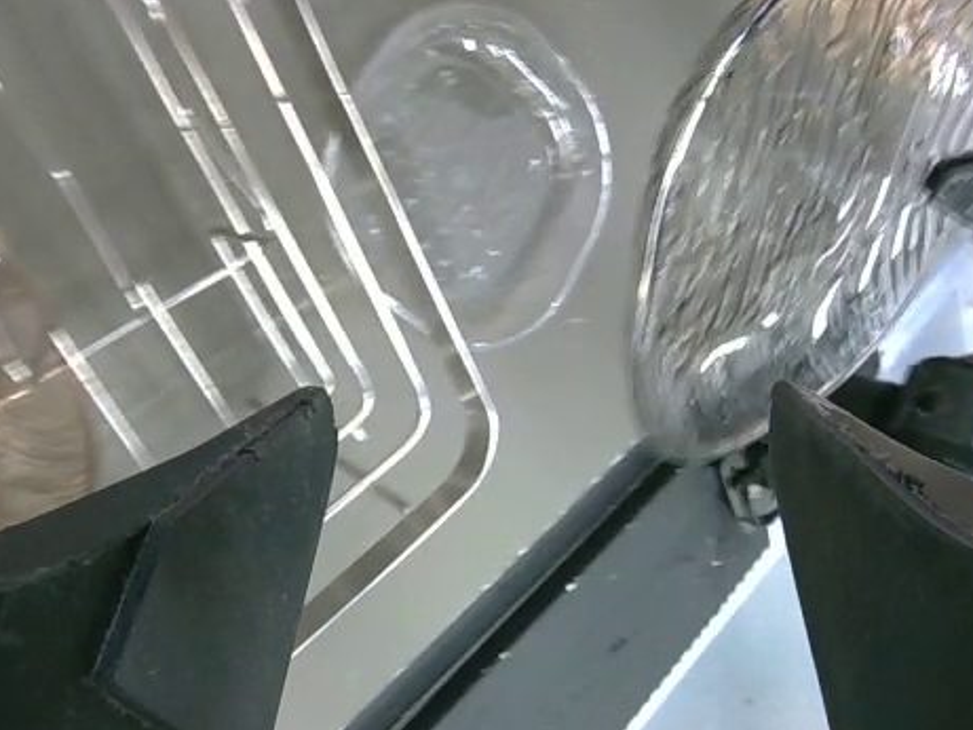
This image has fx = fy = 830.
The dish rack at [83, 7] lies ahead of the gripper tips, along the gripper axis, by 0.17 meters.
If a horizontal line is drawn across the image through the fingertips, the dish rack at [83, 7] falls above it.
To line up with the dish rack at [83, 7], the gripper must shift left.
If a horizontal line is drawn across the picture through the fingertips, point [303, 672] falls below it.
